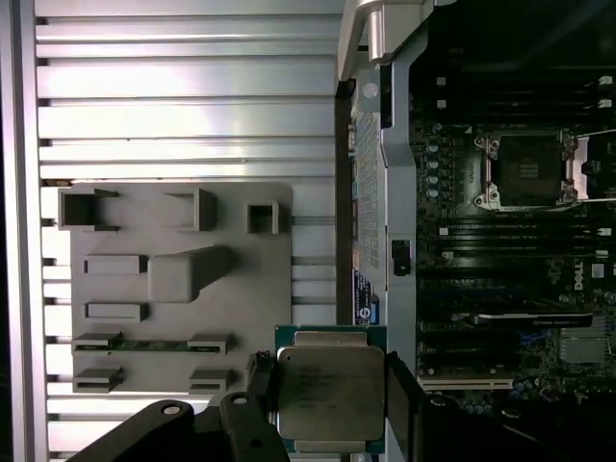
[INFO] pixel (315, 100) depth (from camera): 15 in
[INFO] range to pixel (219, 122): 15 in
[INFO] nearer of pixel (470, 23) and pixel (202, 151): pixel (470, 23)
[INFO] pixel (219, 122) → pixel (612, 329) length: 17 in
